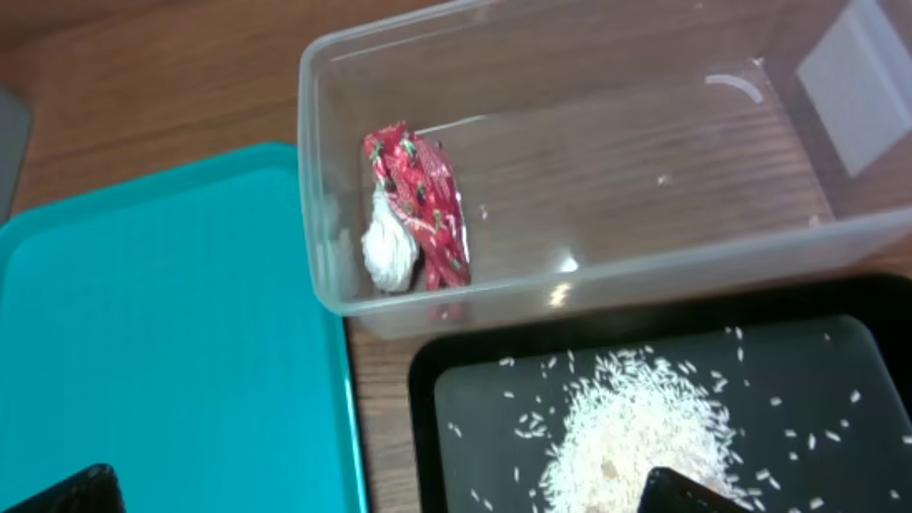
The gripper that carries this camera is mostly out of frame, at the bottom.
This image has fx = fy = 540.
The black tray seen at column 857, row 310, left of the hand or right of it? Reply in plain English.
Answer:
From the hand's current position, the black tray seen at column 857, row 310 is to the right.
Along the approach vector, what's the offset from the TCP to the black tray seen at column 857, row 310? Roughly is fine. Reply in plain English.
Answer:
The along-axis distance from the fingertips to the black tray seen at column 857, row 310 works out to 20 cm.
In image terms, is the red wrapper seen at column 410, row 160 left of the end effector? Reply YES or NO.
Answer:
NO
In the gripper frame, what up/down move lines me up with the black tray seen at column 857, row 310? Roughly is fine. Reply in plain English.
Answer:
For the arm to point straight at the black tray seen at column 857, row 310, its up/down shift in gripper coordinates is 6 cm down.
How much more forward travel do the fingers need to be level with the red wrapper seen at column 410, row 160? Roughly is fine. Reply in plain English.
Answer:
Ignoring sideways offset, the red wrapper seen at column 410, row 160 is ahead of the fingertips along the tool axis by 29 cm.
